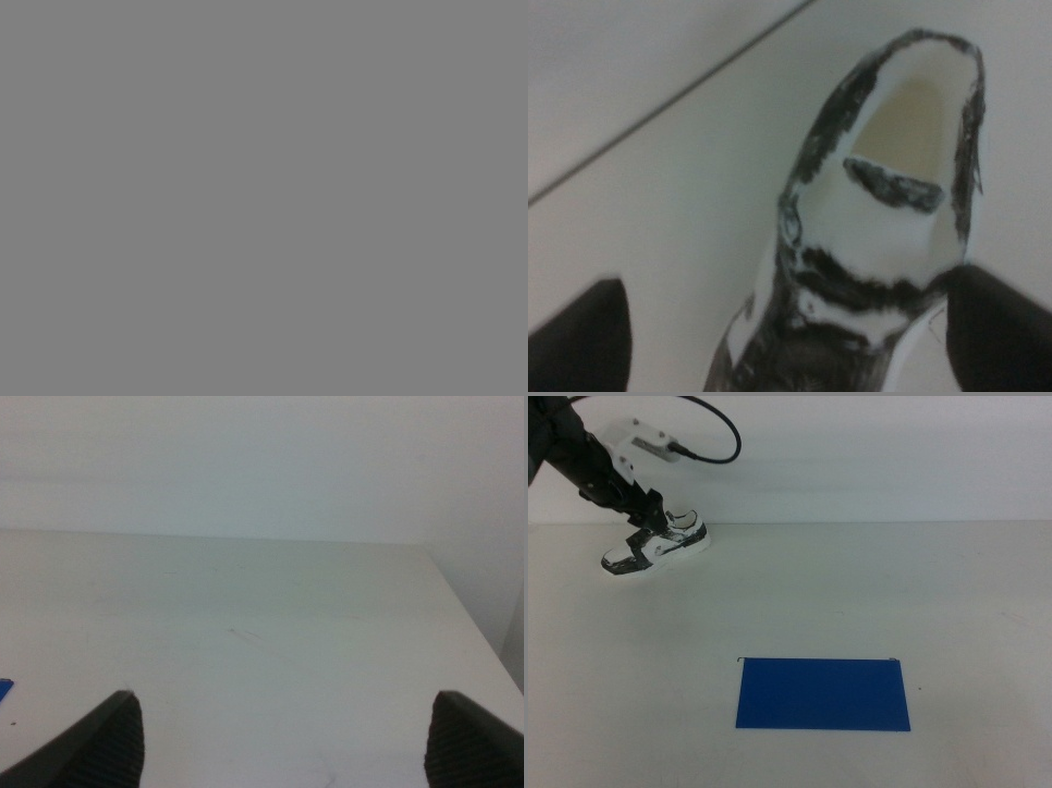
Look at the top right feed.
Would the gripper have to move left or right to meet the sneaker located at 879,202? right
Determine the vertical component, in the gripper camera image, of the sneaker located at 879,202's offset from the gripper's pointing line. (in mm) up by 16 millimeters
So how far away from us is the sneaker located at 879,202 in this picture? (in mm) ~134 millimeters
